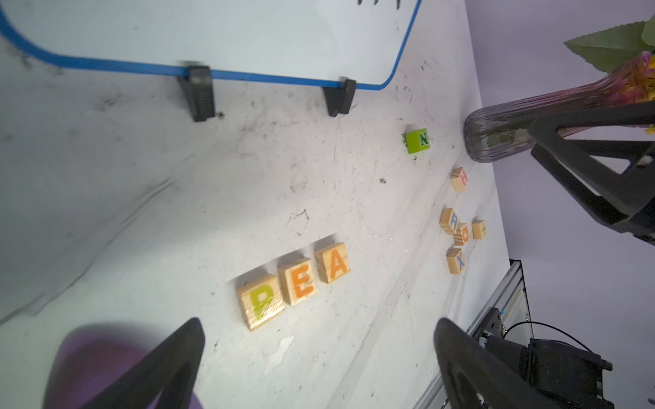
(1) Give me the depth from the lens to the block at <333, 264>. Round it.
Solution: Around 0.22 m
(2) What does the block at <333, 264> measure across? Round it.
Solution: Around 0.03 m
